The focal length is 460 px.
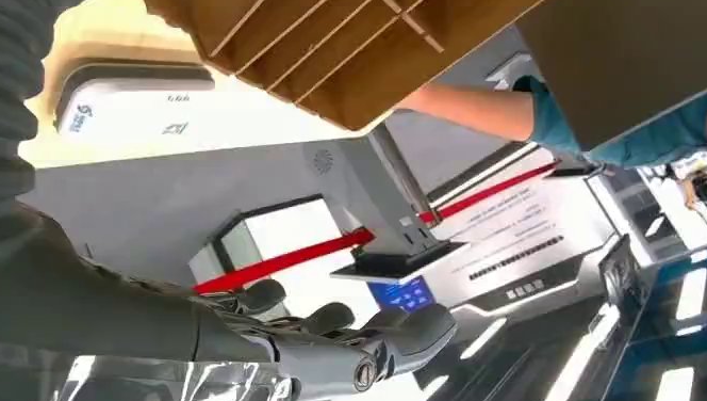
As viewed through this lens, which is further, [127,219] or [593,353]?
[593,353]

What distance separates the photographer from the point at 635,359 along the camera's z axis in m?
3.66

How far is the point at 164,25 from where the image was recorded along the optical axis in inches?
14.29

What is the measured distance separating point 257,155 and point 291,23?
2562mm

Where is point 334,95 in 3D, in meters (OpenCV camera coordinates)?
(-0.015, -0.086, 0.376)

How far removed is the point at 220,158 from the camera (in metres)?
2.57

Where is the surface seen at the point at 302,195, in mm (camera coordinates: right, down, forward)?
(-448, -42, 4059)

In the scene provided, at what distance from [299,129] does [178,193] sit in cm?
223.5

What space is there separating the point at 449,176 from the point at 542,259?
182.0 cm

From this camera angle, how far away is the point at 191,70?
41.8 cm

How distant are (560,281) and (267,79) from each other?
22.463 feet

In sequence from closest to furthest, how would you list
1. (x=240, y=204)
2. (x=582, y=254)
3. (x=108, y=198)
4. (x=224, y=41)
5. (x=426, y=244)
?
(x=224, y=41) < (x=426, y=244) < (x=108, y=198) < (x=240, y=204) < (x=582, y=254)

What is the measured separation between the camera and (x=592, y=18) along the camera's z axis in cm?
34.3

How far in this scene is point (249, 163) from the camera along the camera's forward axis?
286.8 centimetres

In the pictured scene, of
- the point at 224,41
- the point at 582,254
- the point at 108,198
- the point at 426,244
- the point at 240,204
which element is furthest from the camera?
the point at 582,254

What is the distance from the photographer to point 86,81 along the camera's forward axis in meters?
0.35

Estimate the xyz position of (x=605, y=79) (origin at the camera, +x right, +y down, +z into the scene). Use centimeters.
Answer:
(18.0, -8.7, 33.0)

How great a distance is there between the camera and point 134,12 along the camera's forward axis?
33.7 cm

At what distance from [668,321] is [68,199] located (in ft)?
14.59

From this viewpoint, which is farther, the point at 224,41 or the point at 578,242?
the point at 578,242

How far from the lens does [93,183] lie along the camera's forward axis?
2116 millimetres

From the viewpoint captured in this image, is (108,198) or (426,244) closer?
(426,244)

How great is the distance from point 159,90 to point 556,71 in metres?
0.33
